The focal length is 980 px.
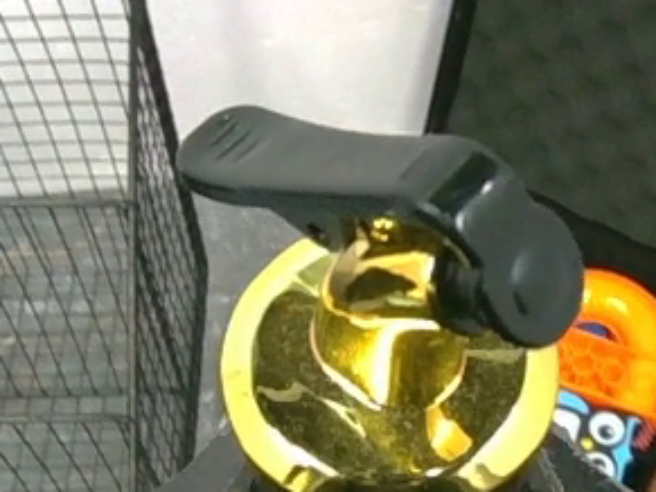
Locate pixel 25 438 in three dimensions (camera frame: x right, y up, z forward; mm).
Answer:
(-159, -103, 526)

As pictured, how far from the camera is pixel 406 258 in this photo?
0.098m

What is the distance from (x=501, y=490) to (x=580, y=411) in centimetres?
40.1

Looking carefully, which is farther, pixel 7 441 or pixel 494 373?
pixel 7 441

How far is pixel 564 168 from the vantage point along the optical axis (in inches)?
21.84

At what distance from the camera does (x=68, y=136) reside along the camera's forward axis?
61.9 centimetres

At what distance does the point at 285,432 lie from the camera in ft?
0.341

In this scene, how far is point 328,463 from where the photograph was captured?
0.102m

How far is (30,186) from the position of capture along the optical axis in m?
0.642

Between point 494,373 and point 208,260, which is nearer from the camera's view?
point 494,373

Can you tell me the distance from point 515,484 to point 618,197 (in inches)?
18.29

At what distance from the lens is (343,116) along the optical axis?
63.6 cm

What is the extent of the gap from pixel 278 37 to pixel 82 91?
0.121 meters

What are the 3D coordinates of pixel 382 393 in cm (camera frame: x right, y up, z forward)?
(0.6, -1.6, 10.4)

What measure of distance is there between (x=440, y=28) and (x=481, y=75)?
0.052 metres

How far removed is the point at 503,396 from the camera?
10.4 cm

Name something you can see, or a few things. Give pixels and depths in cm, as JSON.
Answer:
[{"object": "polished gold cap", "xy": [379, 359], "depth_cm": 10.3}]
